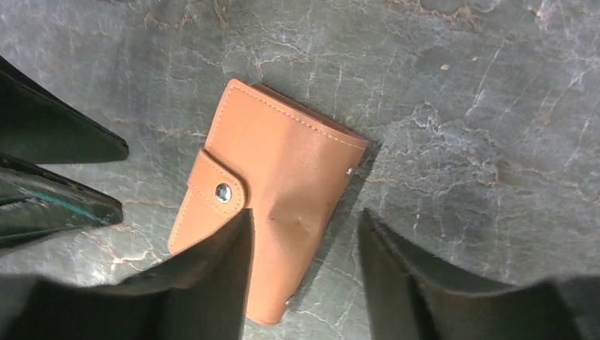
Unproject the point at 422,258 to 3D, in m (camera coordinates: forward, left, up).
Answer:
(0.089, -0.033, -0.024)

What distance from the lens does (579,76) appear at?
125 mm

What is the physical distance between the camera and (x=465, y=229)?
5.67 inches

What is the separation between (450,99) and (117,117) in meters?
0.21

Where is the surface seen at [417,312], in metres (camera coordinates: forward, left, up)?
(0.064, -0.023, -0.028)

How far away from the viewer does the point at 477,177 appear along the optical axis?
141mm

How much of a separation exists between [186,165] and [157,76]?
2.38 inches

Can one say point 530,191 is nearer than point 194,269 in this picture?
No

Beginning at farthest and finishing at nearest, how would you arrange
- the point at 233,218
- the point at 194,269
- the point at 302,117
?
the point at 302,117 > the point at 233,218 > the point at 194,269

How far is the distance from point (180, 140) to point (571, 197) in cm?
19.9

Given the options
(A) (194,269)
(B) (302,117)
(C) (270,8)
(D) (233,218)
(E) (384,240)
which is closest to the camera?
(A) (194,269)

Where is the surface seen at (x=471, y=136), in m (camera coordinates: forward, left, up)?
(0.142, -0.073, 0.014)

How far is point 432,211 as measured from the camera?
0.490ft

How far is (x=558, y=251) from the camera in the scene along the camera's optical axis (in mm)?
130

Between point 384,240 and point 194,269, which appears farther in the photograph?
point 384,240

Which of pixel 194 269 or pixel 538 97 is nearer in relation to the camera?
pixel 194 269

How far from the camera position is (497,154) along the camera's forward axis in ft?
0.45

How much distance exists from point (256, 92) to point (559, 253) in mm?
144

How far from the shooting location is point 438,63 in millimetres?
146

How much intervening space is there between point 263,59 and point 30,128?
0.431 ft

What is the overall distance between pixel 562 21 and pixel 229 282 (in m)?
0.15

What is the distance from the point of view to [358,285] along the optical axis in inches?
6.51

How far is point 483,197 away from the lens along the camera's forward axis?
0.461ft
